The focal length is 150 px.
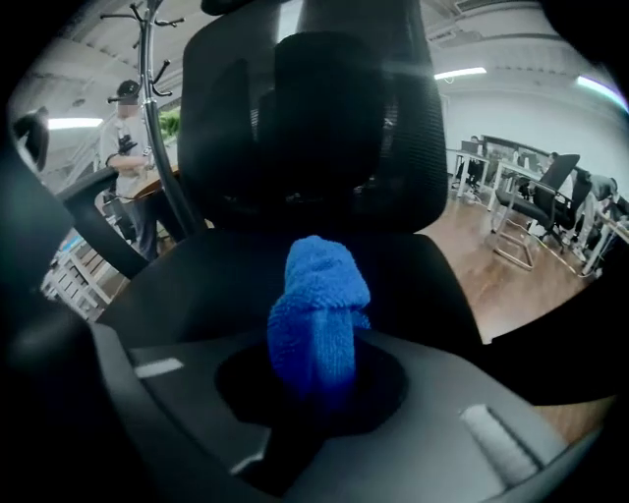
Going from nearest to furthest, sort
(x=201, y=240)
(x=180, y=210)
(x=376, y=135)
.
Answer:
(x=376, y=135) → (x=201, y=240) → (x=180, y=210)

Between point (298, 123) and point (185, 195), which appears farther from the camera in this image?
point (185, 195)

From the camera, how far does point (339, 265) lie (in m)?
0.081

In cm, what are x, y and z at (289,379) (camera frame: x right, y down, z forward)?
(-1.4, 6.8, 6.2)

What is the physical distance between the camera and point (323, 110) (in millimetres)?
131

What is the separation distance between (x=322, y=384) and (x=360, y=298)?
1.85 inches

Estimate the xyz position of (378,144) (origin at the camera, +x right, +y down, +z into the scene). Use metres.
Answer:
(0.075, -0.125, 0.149)

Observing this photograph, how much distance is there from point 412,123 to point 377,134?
1.76 inches

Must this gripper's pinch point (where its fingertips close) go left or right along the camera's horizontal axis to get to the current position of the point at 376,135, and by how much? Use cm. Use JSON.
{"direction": "right", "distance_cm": 7.8}

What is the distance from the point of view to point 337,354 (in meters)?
0.061

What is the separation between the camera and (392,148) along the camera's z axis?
149 millimetres

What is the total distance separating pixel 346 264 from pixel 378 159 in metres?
0.156

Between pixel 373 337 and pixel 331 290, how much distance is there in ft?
0.120

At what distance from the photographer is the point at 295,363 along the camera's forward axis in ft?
0.202

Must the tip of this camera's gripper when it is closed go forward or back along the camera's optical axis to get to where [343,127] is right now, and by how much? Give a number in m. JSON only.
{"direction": "forward", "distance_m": 0.037}

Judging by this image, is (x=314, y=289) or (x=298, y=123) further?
(x=298, y=123)

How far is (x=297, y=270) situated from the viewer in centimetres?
8.2

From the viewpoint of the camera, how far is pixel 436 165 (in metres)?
0.143

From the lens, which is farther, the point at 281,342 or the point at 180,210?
the point at 180,210

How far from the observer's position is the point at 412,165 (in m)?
0.154

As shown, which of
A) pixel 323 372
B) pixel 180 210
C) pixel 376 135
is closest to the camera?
pixel 323 372

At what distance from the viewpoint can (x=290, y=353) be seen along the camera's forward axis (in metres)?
0.063

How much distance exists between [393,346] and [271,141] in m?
0.234

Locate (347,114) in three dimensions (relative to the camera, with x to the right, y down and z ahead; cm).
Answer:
(3.6, -15.3, 13.3)

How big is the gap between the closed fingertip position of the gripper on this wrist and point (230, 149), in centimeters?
24.2

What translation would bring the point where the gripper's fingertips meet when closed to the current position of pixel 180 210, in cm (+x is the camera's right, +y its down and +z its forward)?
(-45.9, -18.4, 28.9)
